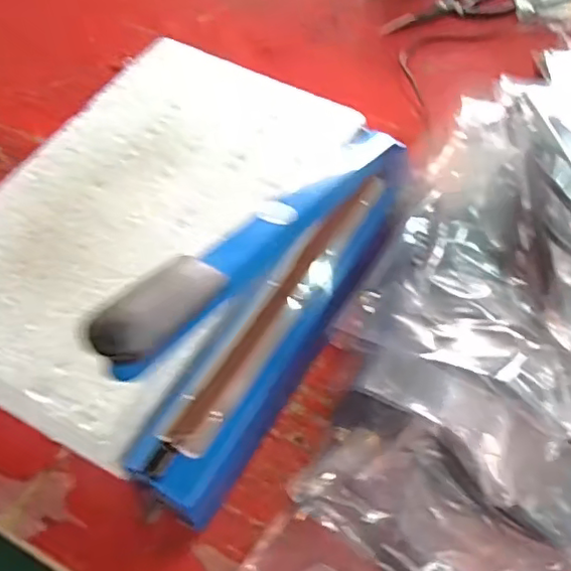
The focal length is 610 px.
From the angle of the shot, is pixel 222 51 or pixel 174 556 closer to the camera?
pixel 174 556

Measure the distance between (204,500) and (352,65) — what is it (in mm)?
547

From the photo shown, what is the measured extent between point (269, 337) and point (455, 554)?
23.3cm

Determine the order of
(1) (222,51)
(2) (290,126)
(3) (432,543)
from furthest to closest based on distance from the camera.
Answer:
(1) (222,51) > (2) (290,126) > (3) (432,543)

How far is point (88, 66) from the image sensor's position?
81.1 cm

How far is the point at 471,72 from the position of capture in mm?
732

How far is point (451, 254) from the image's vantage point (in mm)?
560

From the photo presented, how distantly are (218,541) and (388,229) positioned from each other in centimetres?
31.6

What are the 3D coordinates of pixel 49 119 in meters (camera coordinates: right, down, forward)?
(-0.273, -0.203, 0.780)

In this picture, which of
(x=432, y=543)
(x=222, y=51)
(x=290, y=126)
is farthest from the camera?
(x=222, y=51)

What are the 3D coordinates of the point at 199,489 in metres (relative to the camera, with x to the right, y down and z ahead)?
(-0.060, 0.155, 0.505)

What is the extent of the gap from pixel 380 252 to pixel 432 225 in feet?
0.192

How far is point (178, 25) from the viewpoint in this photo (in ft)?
2.743

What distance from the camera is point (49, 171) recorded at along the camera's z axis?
66.1 centimetres

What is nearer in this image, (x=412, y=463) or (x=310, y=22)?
(x=412, y=463)

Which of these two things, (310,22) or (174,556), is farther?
(310,22)

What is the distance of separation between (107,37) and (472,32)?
18.97 inches

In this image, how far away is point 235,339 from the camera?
54.4 cm

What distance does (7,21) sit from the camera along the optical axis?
2.775ft

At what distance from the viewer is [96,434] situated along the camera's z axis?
53.9 cm

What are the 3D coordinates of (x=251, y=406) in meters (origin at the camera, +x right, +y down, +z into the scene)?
(-0.024, 0.098, 0.533)

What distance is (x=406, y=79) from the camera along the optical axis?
75.0 centimetres

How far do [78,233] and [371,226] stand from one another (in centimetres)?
27.8
